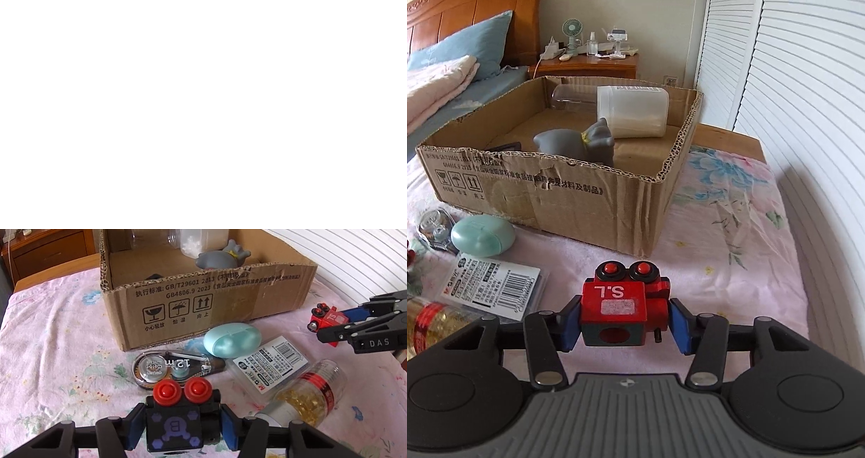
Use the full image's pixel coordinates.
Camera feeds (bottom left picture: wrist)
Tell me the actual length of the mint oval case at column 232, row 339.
6.0 cm

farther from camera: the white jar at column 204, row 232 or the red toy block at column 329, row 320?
the white jar

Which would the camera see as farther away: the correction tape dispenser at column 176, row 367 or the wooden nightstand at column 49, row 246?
the wooden nightstand

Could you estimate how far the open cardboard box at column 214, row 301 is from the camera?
20.8 cm

